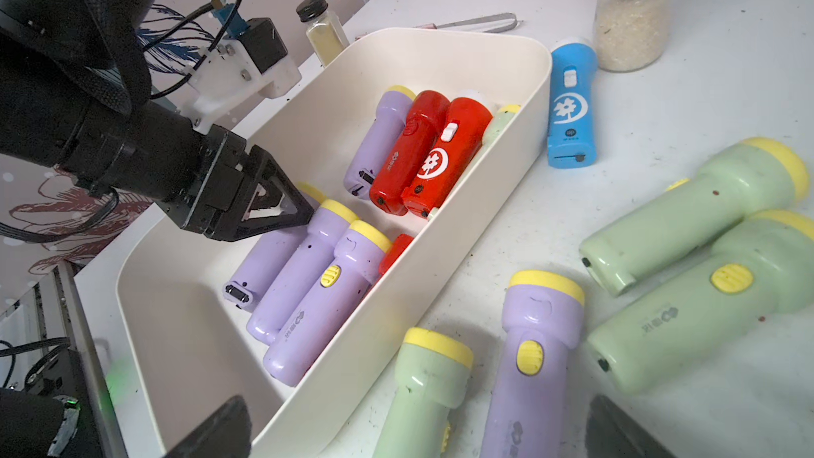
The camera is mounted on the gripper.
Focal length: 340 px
With respect to the fingers, the cream storage box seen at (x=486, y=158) is located on the right.
Centering the claw on the green flashlight means moving it zero centimetres to the left and nine centimetres down.
The TCP, moving up or down in the tool frame to center on the cream storage box, needs to go two centimetres up.
